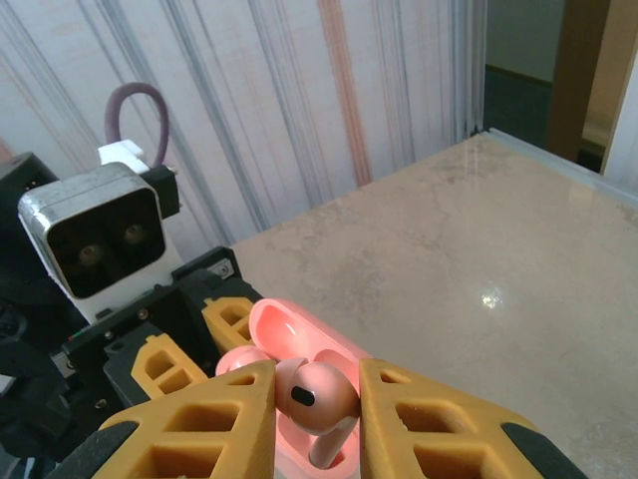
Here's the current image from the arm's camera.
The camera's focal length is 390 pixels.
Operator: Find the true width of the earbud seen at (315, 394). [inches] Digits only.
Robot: 0.6
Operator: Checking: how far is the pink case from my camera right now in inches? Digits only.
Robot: 5.7
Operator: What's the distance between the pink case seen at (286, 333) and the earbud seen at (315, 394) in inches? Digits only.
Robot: 2.4
